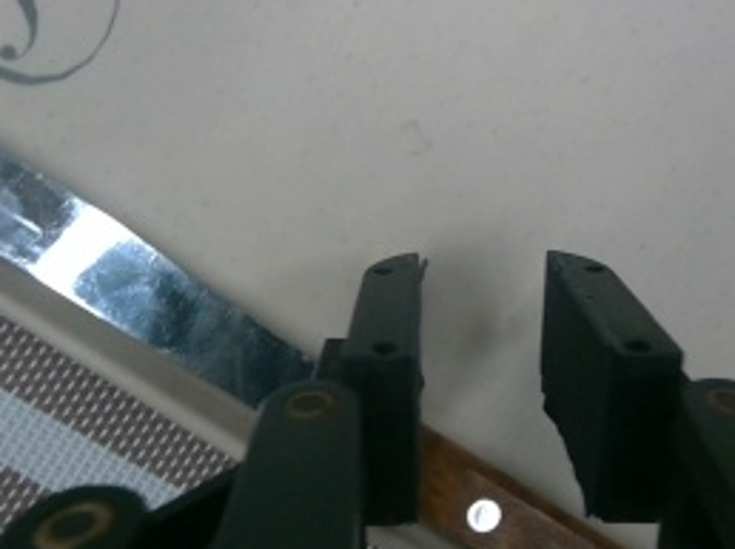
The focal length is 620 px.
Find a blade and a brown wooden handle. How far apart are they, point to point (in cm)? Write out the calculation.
Blade: at (12, 209), depth ≈ 10.7 cm
Brown wooden handle: at (545, 547), depth ≈ 11.9 cm
Gap across the image ≈ 11.5 cm
Depth gap = 11.9 − 10.7 = 1.2 cm
Distance = √(gap across the image² + depth gap²) = √(11.5² + 1.2²) = 11.6 cm
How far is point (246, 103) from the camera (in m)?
0.11
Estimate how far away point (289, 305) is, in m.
0.12
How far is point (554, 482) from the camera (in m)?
0.12
